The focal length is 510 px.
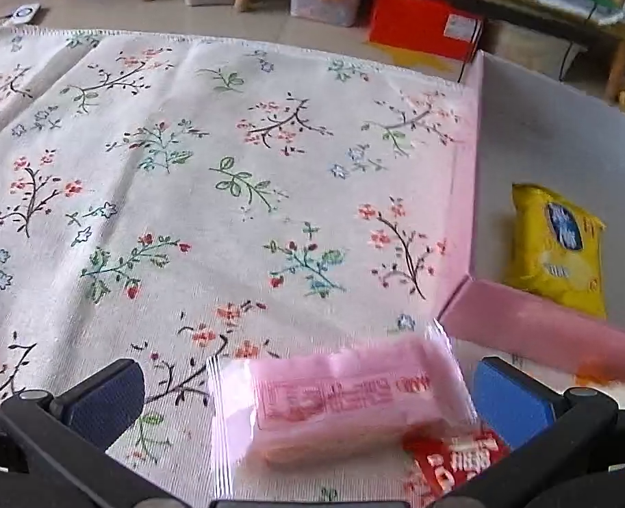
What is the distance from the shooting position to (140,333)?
20.6 centimetres

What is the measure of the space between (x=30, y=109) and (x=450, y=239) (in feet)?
0.859

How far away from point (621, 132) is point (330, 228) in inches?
9.21

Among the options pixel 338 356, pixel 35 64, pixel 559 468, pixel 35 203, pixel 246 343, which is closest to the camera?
pixel 559 468

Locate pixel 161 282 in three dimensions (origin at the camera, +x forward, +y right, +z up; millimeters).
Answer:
(222, -67, -13)

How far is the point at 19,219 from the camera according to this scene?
230mm

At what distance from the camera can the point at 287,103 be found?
1.012 feet

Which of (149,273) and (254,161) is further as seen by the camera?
(254,161)

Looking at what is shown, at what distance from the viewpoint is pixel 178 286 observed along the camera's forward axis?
8.73 inches

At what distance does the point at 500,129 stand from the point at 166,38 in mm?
246

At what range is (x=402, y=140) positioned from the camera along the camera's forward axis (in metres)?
0.302

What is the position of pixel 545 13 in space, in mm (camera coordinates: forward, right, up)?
(856, 466, 475)

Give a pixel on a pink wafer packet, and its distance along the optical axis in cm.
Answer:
(339,405), 17.4 cm

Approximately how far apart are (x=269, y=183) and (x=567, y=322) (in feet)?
0.533

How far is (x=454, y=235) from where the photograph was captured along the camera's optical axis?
0.777 feet

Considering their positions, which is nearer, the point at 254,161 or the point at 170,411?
the point at 170,411

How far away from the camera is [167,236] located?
0.237m

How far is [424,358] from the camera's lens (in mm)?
192
